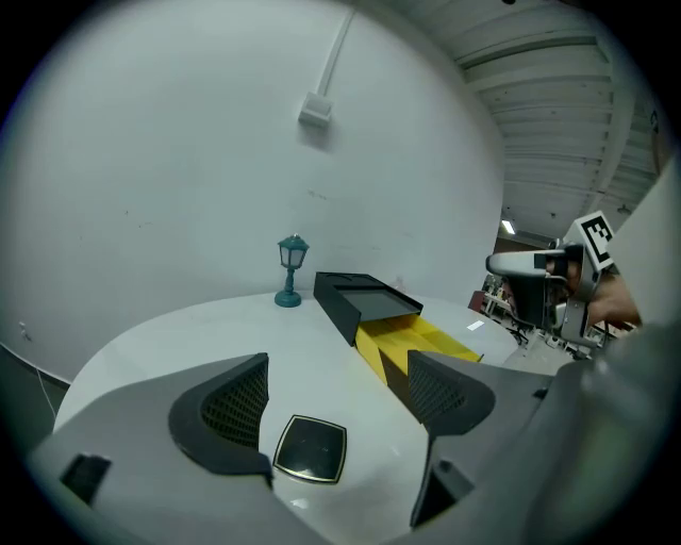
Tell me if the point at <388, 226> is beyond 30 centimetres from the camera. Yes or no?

Yes.

